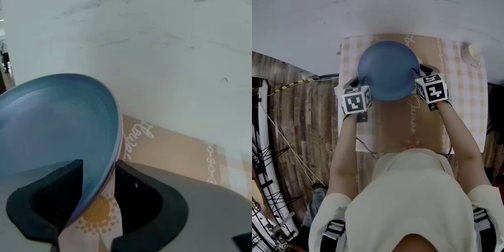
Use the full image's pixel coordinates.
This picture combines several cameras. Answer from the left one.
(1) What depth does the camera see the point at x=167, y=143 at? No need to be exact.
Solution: approx. 27 cm
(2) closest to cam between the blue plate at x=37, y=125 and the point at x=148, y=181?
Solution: the point at x=148, y=181
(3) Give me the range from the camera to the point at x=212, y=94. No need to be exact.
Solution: approx. 23 cm
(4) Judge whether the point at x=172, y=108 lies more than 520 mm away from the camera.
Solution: no
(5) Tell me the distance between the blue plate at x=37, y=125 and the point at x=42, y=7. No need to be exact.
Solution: approx. 43 cm
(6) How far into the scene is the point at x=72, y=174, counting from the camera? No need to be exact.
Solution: approx. 9 cm
